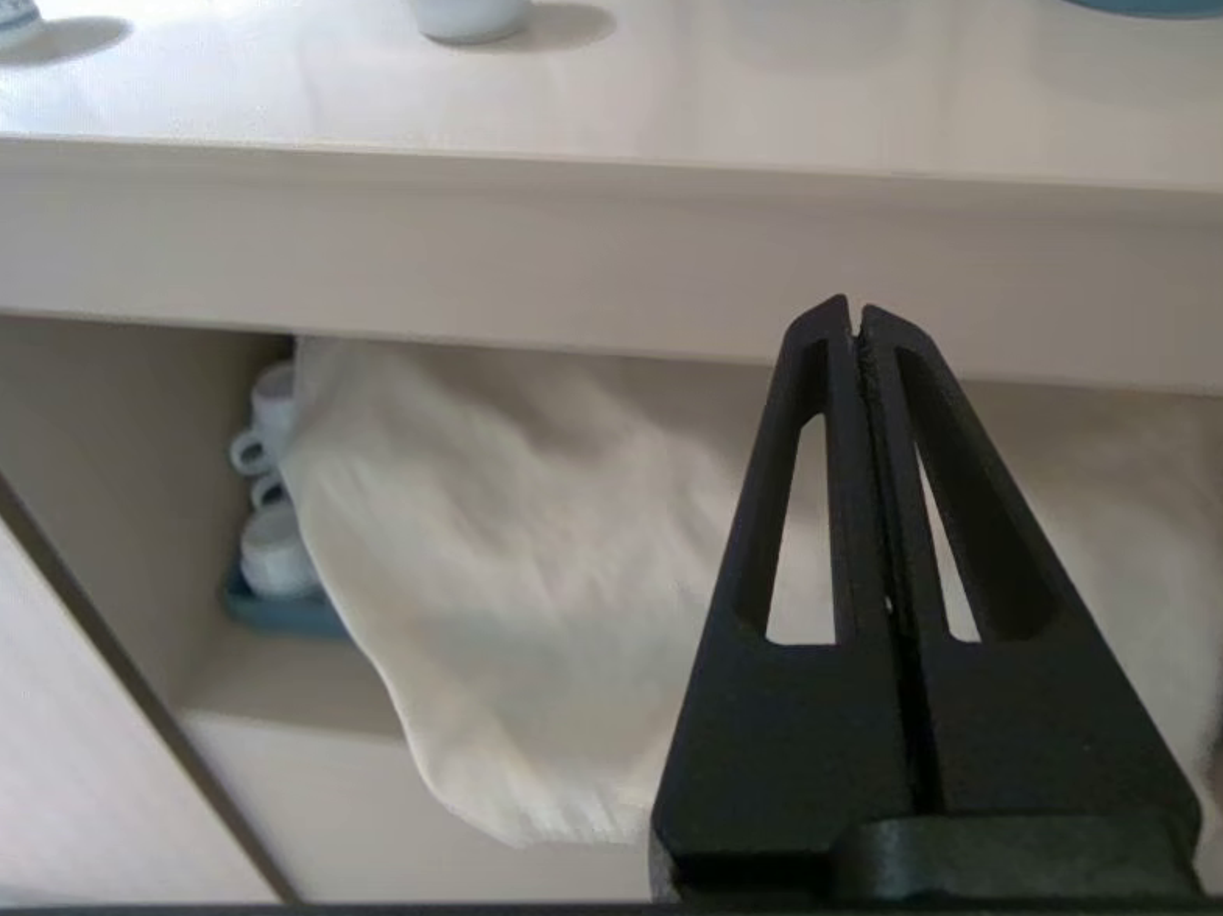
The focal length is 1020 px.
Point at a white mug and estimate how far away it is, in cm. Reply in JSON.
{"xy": [257, 447], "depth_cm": 86.7}
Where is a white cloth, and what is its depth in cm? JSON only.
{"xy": [513, 479], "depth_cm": 76.1}
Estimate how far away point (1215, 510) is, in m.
0.701
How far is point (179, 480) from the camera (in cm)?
80.0
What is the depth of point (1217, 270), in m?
0.415
